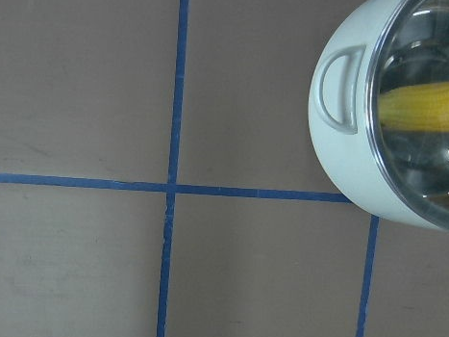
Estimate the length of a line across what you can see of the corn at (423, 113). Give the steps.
Actual span ≈ 4.3 cm
Opposite edges: (423, 85), (423, 130)
Span in the image = 130 − 85 = 45 px
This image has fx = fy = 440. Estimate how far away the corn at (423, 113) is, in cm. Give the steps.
Distance from the camera = focal length × actual span ÷ span in the image = 440 × 4.3 ÷ 45 = 42.0 cm
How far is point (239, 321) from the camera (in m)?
0.519
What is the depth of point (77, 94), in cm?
47.3
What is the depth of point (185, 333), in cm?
51.6
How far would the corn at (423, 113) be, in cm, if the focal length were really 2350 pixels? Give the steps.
Distance from the camera = focal length × actual span ÷ span in the image = 2350 × 4.3 ÷ 45 = 224.6 cm
